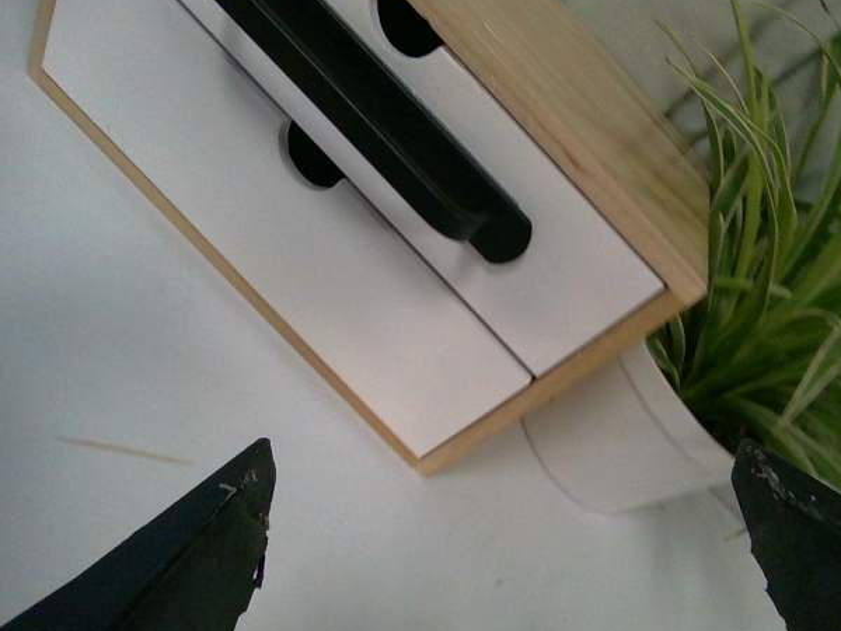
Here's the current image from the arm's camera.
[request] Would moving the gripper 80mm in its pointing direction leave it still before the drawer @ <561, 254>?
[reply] yes
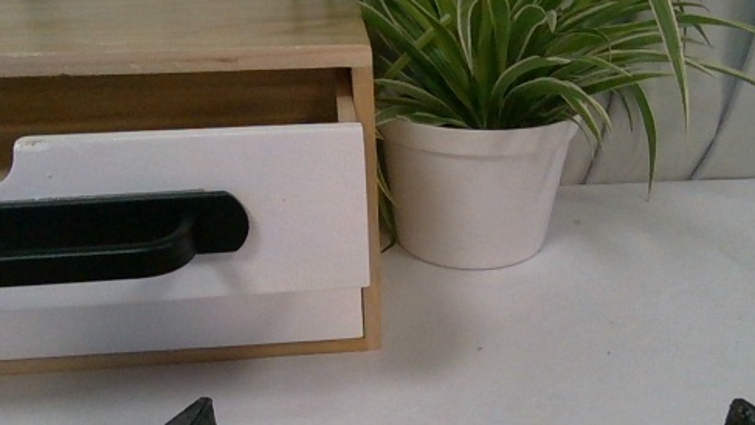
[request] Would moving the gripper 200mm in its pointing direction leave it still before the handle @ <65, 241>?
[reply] no
